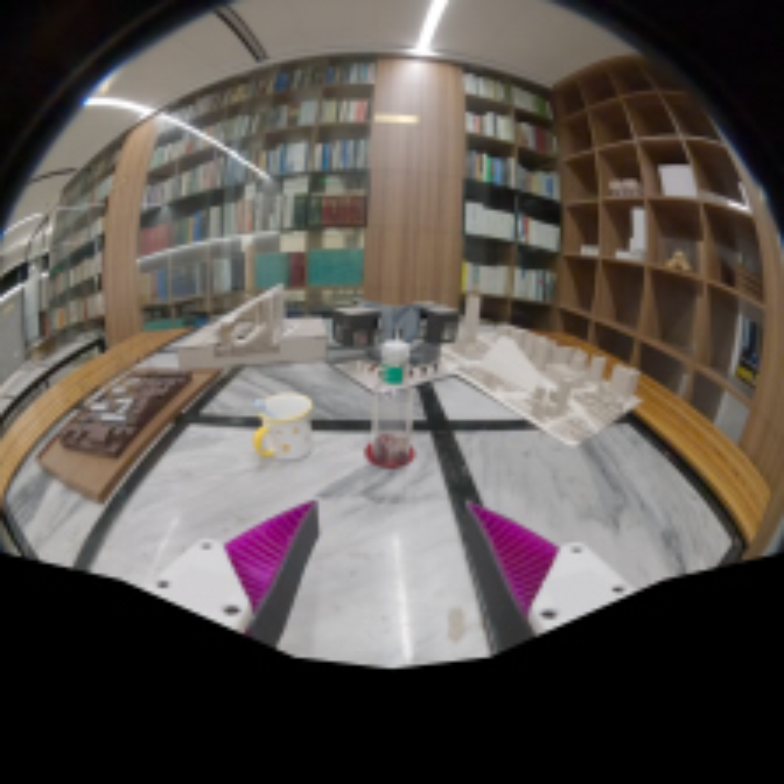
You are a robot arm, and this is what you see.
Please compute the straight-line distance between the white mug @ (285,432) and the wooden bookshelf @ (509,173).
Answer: 264.2 cm
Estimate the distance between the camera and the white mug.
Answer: 48.3 cm
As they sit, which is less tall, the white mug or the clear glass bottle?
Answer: The white mug
